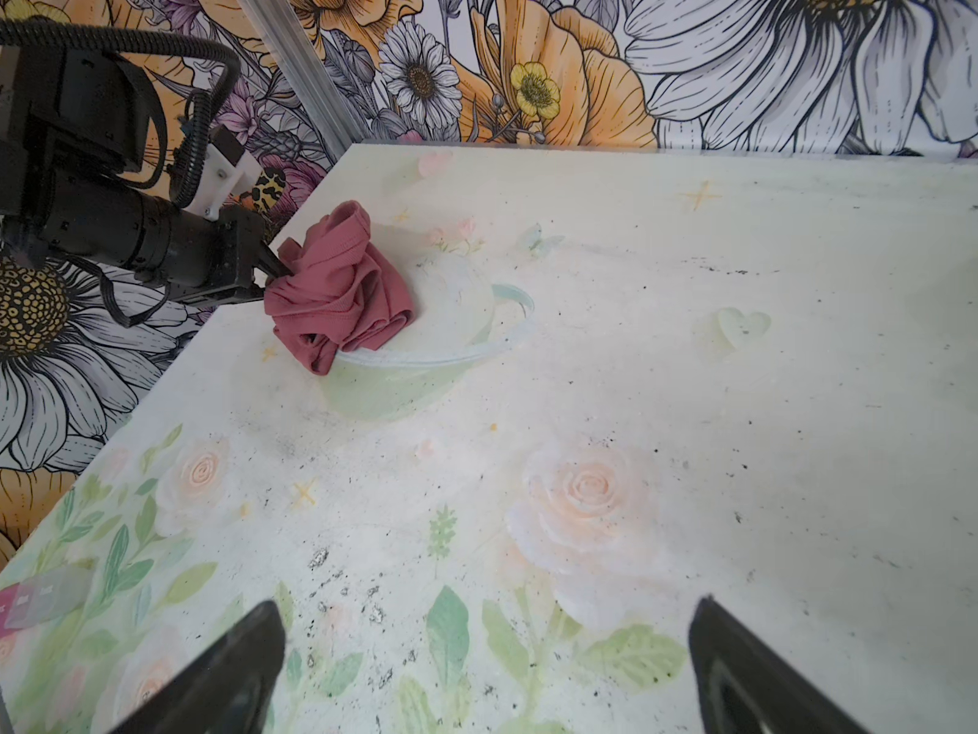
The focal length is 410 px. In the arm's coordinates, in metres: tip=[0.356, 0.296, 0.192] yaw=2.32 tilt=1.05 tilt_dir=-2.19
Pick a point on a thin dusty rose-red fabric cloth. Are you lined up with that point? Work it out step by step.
Thin dusty rose-red fabric cloth: pixel (343, 304)
Going straight down, the gripper lands at: (587, 640)
Gap right in the picture ≈ -0.183 m
Gap up in the picture ≈ 0.258 m
Picture right, in the arm's axes = (cos(yaw), sin(yaw)) = (cos(2.32), sin(2.32)) = (-0.681, 0.732)
Picture up, in the arm's axes = (-sin(yaw), cos(yaw)) = (-0.732, -0.681)
Move = gap right × picture right + gap up × picture up = -0.183 × (-0.681, 0.732) + 0.258 × (-0.732, -0.681) = (-0.064, -0.310) m
New position = tip + move = (0.356, 0.296) + (-0.064, -0.310) = (0.292, -0.014) m
Length of the move = √((-0.064)² + (-0.310)²) = 0.317 m
Lined up (within 0.02 m)? 0.317 ≥ 0.02, so no
